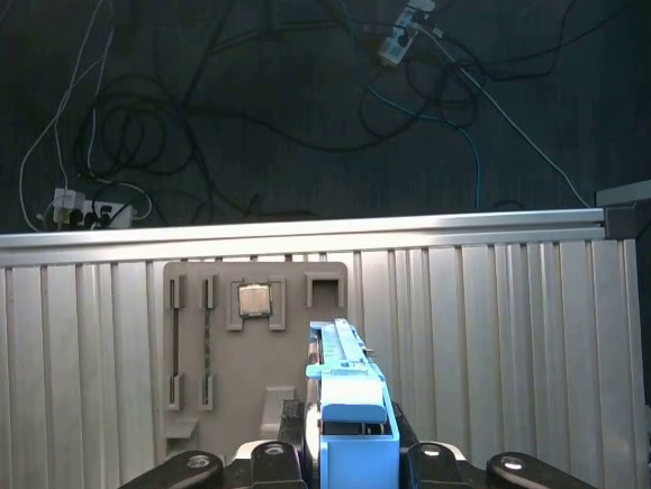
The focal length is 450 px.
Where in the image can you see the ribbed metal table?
(515, 346)

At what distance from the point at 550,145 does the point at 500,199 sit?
0.228m

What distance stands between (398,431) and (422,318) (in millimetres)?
409

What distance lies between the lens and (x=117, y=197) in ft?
4.326

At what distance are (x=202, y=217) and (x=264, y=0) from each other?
68.7 cm

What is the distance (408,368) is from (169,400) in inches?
10.58

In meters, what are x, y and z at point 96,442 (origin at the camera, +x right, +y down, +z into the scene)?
(-0.261, 0.225, 0.491)

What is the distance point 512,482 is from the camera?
102 millimetres

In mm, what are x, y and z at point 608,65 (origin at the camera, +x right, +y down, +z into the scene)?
(874, -552, 1393)

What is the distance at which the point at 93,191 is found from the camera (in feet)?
4.320

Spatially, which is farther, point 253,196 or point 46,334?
point 253,196

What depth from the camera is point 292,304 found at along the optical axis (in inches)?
19.64

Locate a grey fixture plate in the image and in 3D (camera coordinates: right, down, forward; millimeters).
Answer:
[258, 370], at (-76, 141, 494)

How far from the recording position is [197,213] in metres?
1.327

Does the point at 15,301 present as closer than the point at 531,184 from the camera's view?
Yes

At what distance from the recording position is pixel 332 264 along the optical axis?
503mm

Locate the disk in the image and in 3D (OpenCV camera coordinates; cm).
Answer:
(347, 394), at (0.6, 4.1, 12.2)

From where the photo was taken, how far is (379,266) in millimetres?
519

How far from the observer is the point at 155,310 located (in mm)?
501
